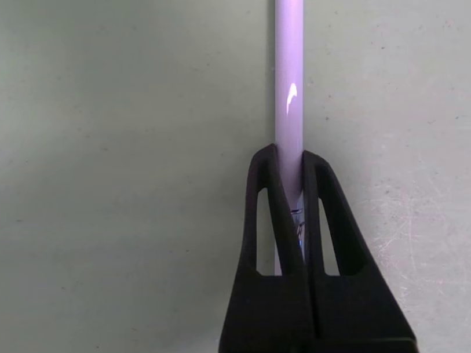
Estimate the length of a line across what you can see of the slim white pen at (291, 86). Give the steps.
Physical span: about 1.0 cm
Endpoints: (274, 86), (303, 86)
Span in pixels = 303 - 274 = 29 px
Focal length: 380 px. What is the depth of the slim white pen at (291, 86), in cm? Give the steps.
Depth = focal length * physical span / span in pixels = 380 * 1.0 / 29 = 13.1 cm
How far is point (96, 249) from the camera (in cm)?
14.1
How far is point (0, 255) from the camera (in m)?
0.140
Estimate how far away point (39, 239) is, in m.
0.140
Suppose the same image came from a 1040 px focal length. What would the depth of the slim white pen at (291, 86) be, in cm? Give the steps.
Depth = focal length * physical span / span in pixels = 1040 * 1.0 / 29 = 35.9 cm
